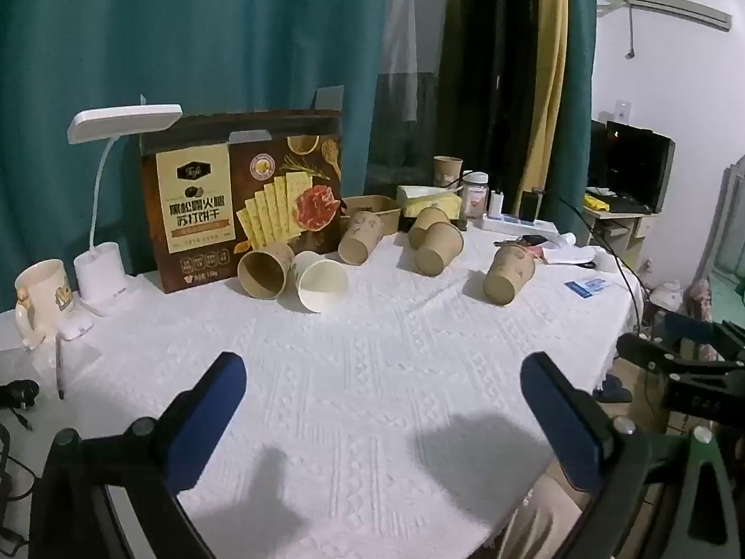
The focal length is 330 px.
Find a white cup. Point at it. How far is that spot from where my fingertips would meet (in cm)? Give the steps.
Where the fingertips would meet: pixel (381, 345), depth ≈ 13.1 cm
White cup: pixel (321, 282), depth ≈ 43.4 cm
Ahead = object depth - fingertip depth = 43.4 - 13.1 = 30.3 cm
Right of the fingertips ≈ -8.0 cm
Down from the fingertips ≈ -0.5 cm
Total distance = √(ahead² + right² + down²) = √(30.3² + (-8.0)² + (-0.5)²) = 31.3 cm
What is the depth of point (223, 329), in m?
0.382
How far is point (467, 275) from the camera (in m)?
0.554
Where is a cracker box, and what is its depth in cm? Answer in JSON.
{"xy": [229, 185], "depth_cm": 44.4}
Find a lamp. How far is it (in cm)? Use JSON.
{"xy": [107, 289], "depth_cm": 37.8}
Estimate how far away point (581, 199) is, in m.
1.101
